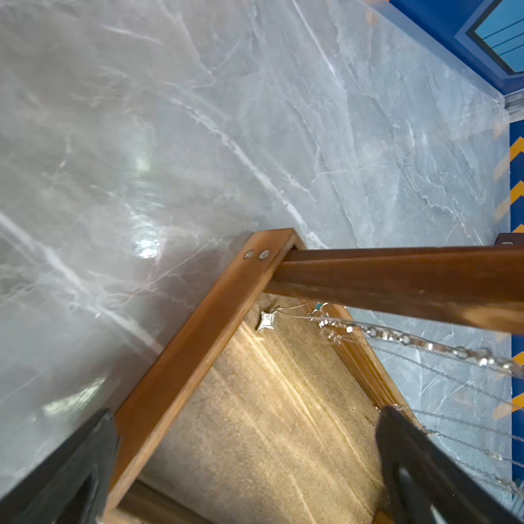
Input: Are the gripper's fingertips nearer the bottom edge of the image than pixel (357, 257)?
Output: Yes.
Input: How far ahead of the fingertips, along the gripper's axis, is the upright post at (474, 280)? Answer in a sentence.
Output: Counting only the direction the gripper points, the upright post at (474, 280) is ahead of the jaw tips by 10 millimetres.
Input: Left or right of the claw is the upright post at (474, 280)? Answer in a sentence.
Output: Horizontally, the upright post at (474, 280) is offset from the gripper to the right.
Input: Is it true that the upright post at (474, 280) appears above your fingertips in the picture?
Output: Yes.
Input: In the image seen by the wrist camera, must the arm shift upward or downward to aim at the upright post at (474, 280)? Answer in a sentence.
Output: For pointing at the upright post at (474, 280), the required shift in the wrist image is up.
